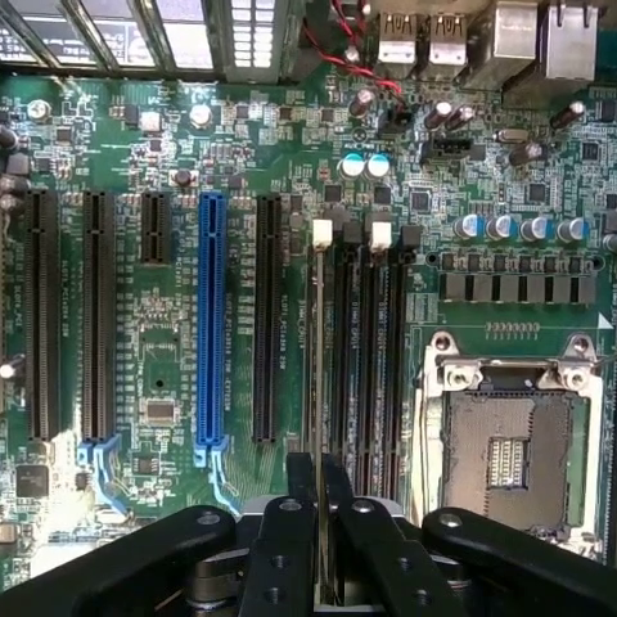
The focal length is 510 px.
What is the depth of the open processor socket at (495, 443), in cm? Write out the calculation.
Actual span: about 7.6 cm
Edge pixels: (413, 443), (599, 445)
Span in pixels = sqrt((599 - 413)^2 + (445 - 443)^2) = 186 px
Depth = focal length * actual span / span in pixels = 510 * 7.6 / 186 = 20.8 cm
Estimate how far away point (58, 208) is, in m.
0.18
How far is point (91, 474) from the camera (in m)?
0.19
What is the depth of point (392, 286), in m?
0.19
